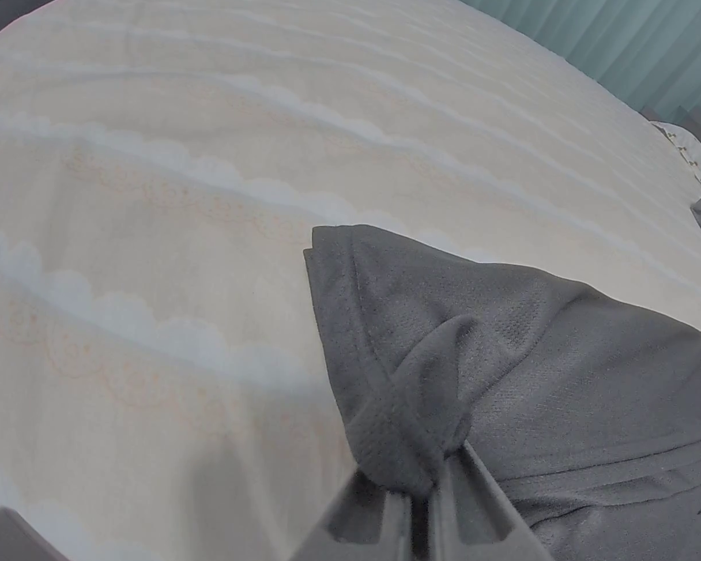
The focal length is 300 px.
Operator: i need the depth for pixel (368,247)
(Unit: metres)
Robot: About 0.137 meters.
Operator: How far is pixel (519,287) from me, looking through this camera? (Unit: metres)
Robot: About 0.140 meters.
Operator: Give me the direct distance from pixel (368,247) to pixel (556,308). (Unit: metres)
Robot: About 0.109 meters.
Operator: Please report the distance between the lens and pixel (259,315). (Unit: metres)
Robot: About 0.109 meters.
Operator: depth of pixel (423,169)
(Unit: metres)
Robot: About 0.174 meters.
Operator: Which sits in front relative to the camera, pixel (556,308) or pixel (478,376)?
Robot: Pixel (478,376).
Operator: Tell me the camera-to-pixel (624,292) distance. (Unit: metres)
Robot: About 0.163 meters.
